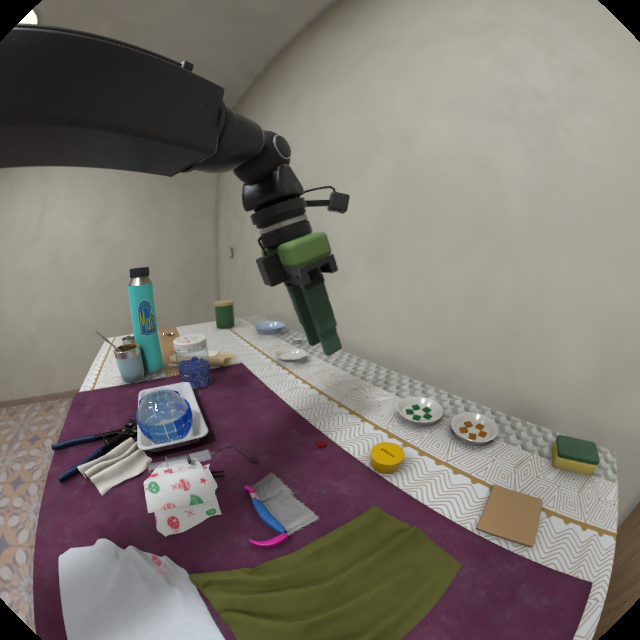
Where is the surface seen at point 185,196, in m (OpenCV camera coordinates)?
(-1.234, -1.133, 1.930)

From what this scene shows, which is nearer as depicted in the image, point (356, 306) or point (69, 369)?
point (356, 306)

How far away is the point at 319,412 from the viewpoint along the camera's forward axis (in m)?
0.504

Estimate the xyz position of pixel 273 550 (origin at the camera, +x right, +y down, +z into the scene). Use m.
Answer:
(-0.052, 0.260, 0.201)

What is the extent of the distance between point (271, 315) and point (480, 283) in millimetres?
1136

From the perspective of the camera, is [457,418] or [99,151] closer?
[99,151]

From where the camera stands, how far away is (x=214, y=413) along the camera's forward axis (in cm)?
47.6

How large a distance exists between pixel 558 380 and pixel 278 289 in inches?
49.18

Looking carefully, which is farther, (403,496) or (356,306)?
(356,306)

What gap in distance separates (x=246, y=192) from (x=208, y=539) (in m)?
0.417

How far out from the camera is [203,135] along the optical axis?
0.490 ft

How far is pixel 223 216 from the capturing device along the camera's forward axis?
2.022m

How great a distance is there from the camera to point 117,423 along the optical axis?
15.10 inches

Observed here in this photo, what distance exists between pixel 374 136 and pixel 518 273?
0.617 m

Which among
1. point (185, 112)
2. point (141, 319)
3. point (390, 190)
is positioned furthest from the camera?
point (390, 190)

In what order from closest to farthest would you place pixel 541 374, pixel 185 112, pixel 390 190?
pixel 185 112 < pixel 541 374 < pixel 390 190

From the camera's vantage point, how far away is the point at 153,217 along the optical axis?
1800mm

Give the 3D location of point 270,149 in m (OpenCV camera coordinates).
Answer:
(-0.054, -0.186, 0.232)

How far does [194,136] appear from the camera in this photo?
0.143 meters

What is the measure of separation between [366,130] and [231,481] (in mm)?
1013

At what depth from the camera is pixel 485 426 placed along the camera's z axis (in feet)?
1.321

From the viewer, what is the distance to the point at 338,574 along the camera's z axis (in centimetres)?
16.6

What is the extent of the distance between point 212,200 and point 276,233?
231.3 cm
